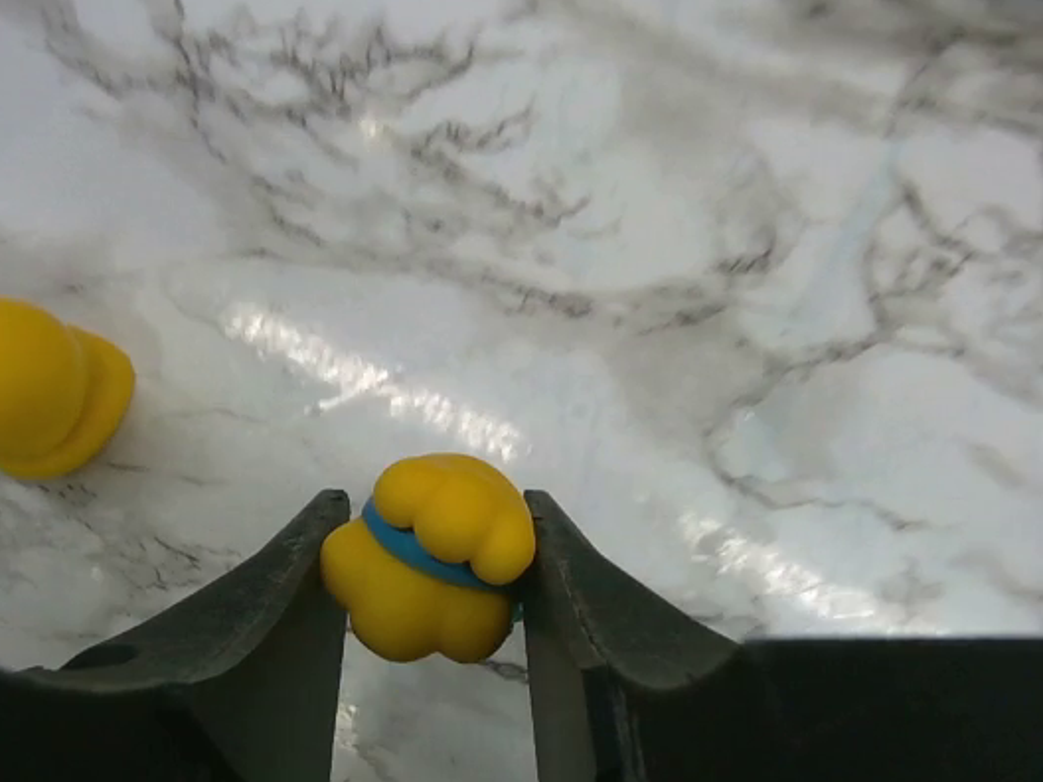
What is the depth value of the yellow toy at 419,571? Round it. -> About 11 centimeters.
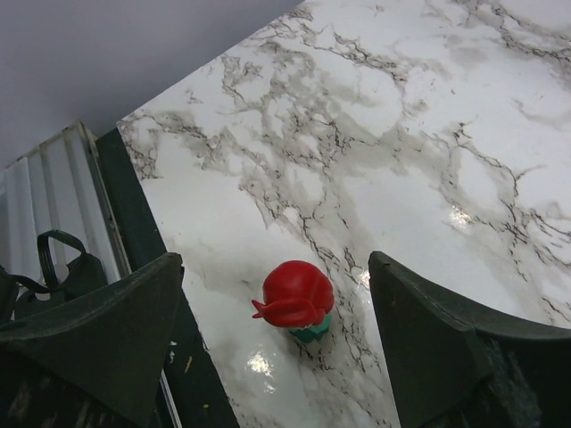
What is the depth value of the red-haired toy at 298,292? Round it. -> About 16 centimeters.
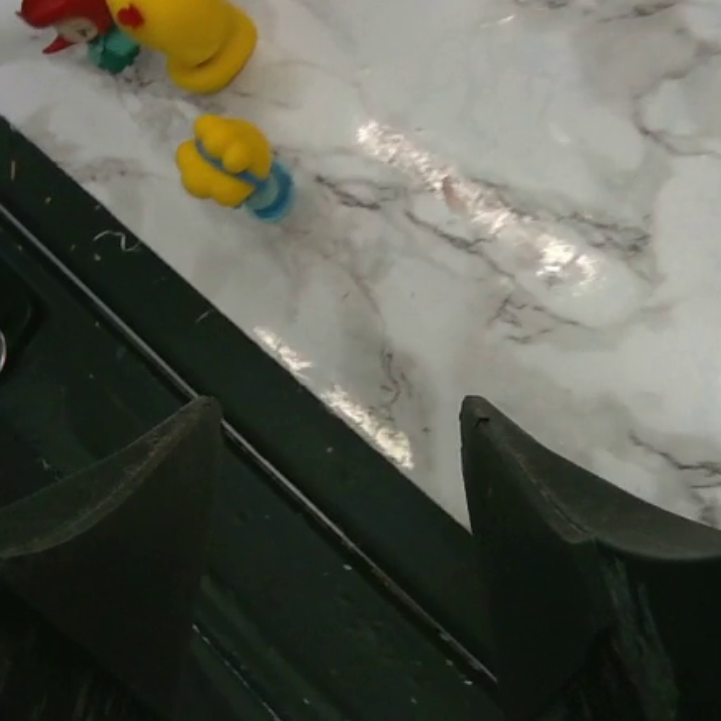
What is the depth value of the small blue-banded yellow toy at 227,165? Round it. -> About 21 centimeters.
